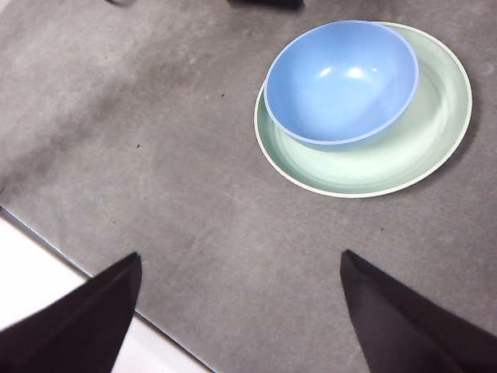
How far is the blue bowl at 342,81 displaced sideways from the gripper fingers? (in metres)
0.111 m right or so.
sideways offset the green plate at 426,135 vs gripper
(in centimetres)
Just about 17.2 cm right.
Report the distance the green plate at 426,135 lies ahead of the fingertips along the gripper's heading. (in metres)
Around 0.231 m forward.
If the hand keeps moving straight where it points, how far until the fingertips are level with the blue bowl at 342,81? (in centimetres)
Approx. 30.7 cm.
